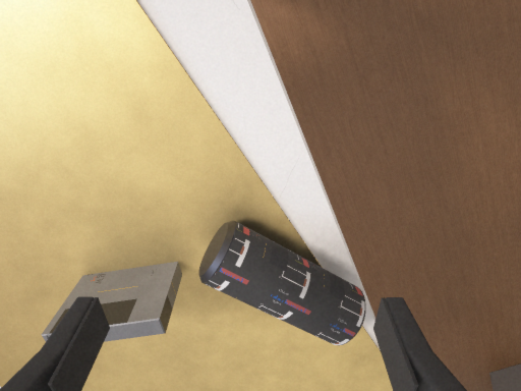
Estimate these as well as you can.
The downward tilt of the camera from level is 64°.
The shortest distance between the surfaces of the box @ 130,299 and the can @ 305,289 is 2.5 cm.
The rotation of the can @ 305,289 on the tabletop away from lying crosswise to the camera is 33°.
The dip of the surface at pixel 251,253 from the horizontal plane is 55°.
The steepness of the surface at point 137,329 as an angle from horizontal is 0°.
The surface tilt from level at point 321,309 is 24°.
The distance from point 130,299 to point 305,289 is 13.5 cm.
